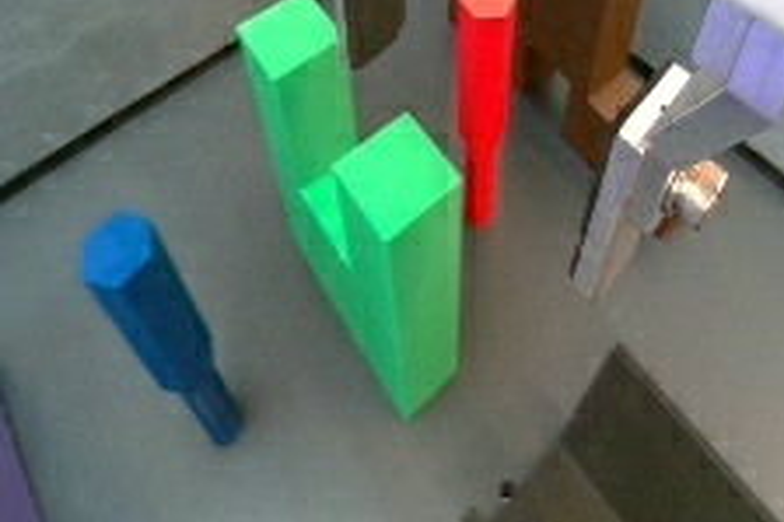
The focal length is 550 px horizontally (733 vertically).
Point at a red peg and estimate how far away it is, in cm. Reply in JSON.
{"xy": [488, 8], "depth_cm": 21.2}
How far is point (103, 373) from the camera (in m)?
0.255
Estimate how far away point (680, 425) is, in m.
0.201
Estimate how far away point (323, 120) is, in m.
0.221
